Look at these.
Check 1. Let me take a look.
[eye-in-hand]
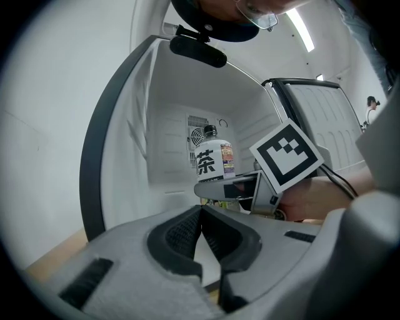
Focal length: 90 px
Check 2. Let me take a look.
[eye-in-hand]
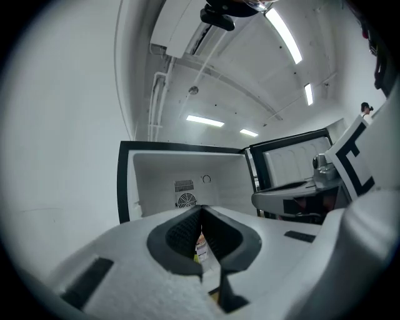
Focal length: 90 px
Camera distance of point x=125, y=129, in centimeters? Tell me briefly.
Roughly 152.8 cm.
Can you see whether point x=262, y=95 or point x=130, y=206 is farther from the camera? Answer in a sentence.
Point x=262, y=95 is farther.
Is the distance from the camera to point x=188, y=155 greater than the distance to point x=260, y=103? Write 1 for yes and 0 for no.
0
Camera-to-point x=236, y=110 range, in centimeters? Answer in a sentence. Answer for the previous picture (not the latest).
I'd estimate 37.3 cm.
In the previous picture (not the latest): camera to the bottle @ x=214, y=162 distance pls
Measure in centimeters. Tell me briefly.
Somewhere near 15.9 cm.
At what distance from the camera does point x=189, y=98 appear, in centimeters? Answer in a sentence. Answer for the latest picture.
The depth is 291.5 cm.
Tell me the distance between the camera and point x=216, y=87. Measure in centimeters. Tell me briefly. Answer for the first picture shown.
27.1 cm from the camera.
